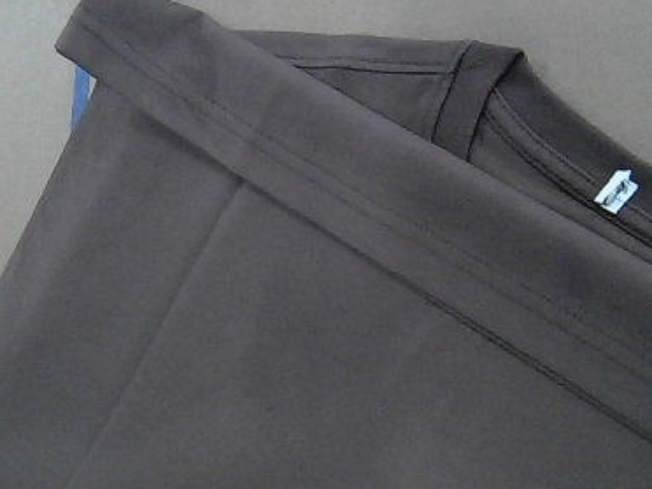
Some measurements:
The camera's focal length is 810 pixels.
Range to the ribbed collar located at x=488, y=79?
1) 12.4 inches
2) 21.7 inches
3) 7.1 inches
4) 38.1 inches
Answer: 1
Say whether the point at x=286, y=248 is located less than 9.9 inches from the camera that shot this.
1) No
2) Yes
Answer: 1
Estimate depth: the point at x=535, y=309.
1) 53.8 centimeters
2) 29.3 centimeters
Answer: 2
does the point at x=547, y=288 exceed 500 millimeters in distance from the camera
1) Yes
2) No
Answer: 2
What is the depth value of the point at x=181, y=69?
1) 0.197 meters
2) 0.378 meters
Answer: 2
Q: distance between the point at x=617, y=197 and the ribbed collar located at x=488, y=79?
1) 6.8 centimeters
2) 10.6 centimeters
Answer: 1
